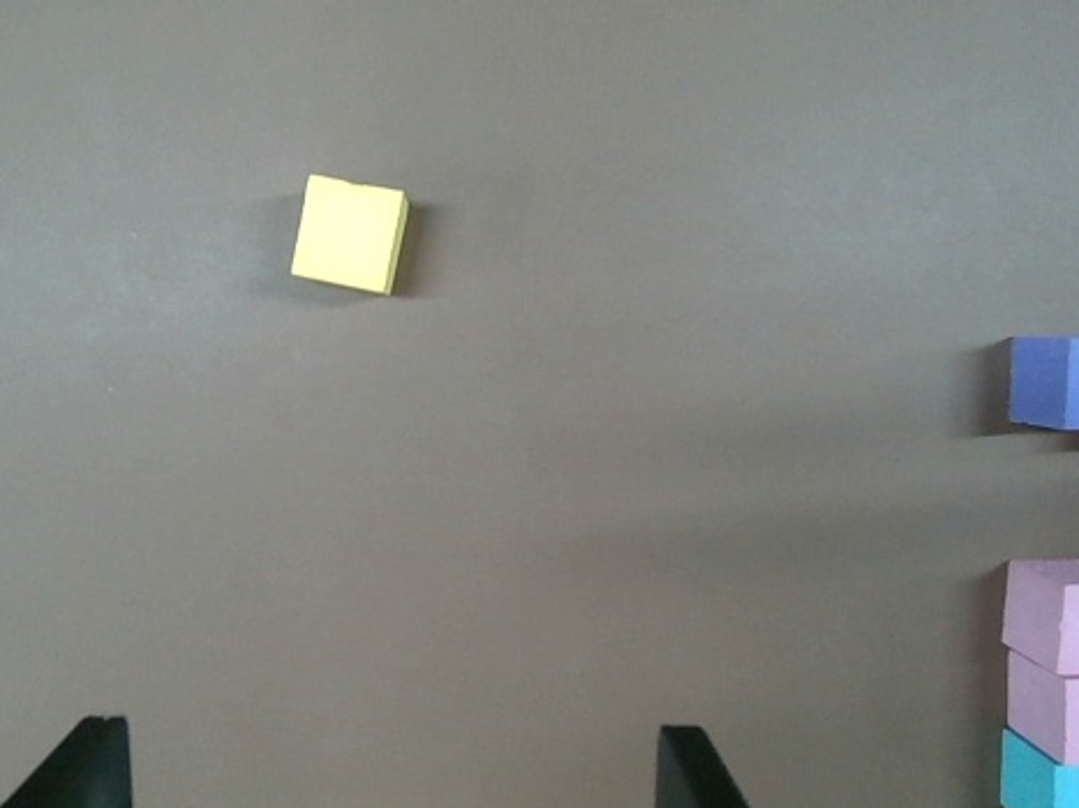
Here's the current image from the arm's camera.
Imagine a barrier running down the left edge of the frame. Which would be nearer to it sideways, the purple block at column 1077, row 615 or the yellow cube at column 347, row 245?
The yellow cube
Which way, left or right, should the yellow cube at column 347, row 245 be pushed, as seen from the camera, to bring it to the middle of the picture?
Right
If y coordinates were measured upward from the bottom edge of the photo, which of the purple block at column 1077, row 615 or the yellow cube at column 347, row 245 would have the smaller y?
The purple block
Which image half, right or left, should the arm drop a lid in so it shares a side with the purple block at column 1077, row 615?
Right
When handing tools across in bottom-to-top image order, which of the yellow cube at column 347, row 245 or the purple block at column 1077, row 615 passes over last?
The yellow cube
